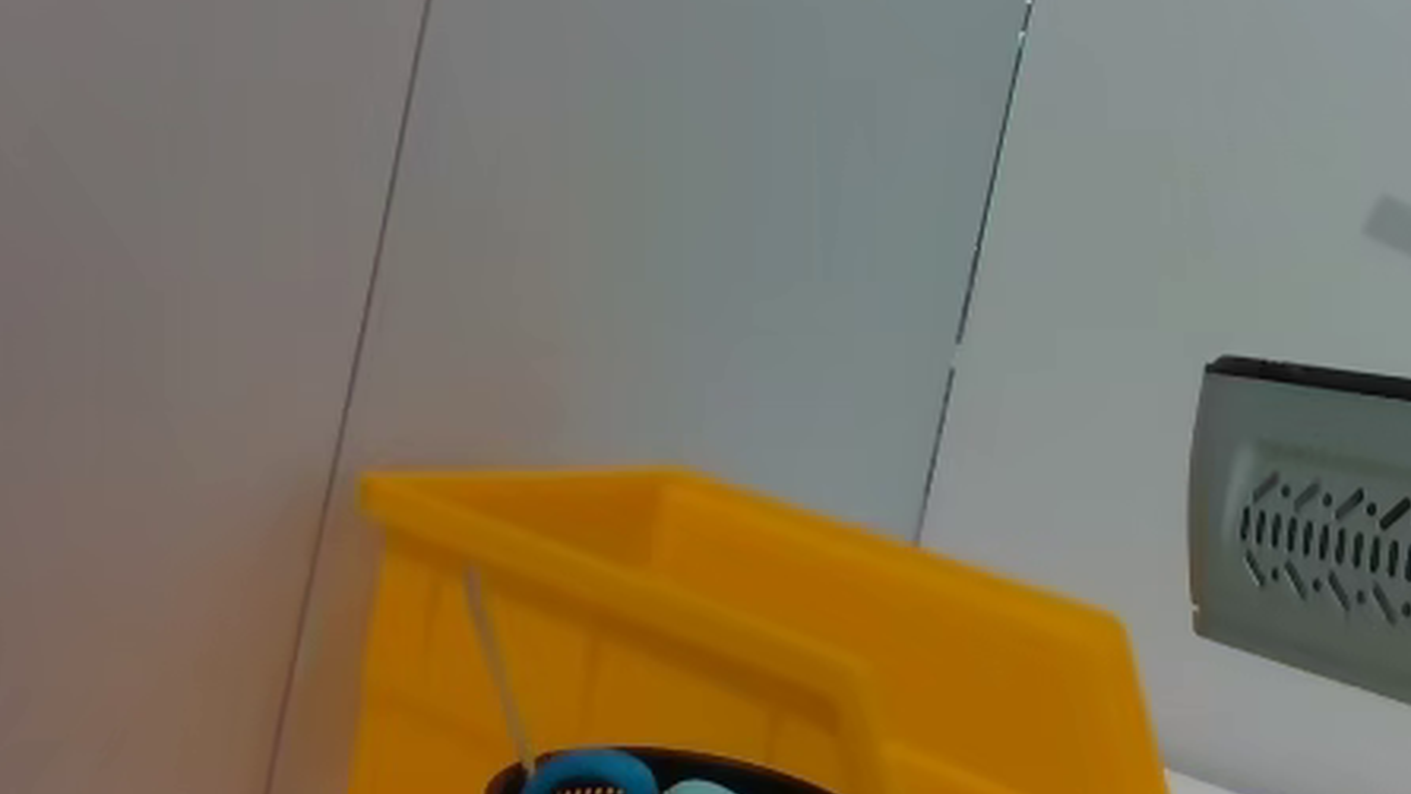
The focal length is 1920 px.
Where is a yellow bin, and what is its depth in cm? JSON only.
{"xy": [672, 608], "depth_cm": 50.4}
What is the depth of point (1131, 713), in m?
0.575
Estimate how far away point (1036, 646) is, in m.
0.591
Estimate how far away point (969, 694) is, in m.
0.601
